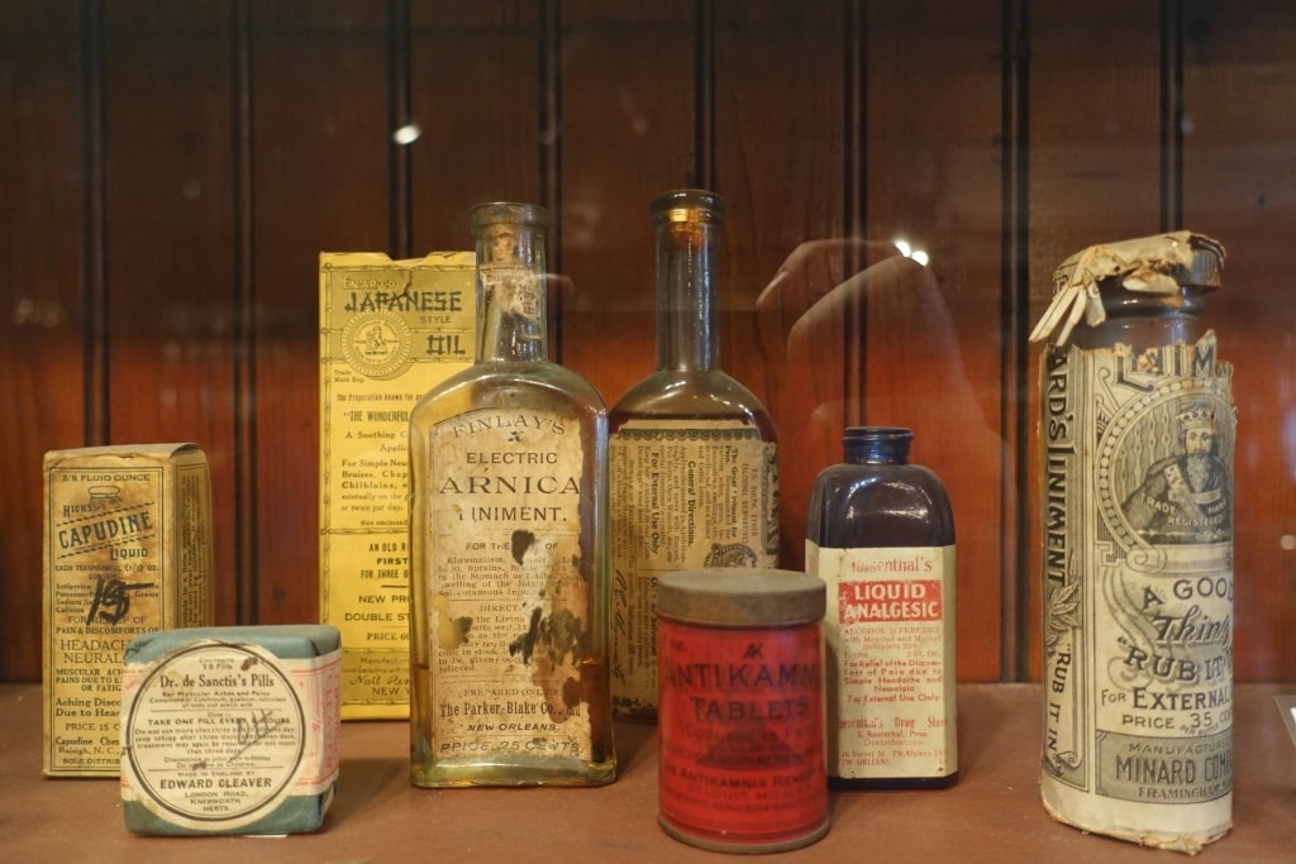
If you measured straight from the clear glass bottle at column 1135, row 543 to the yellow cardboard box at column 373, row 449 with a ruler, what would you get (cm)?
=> 21.0 centimeters
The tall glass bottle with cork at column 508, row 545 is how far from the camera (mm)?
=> 335 millimeters
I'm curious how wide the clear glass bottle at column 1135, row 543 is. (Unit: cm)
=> 4.3 centimeters
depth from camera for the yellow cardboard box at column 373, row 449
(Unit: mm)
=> 388 millimeters
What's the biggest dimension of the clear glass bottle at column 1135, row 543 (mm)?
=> 137 millimeters
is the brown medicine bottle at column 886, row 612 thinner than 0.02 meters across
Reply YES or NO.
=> NO
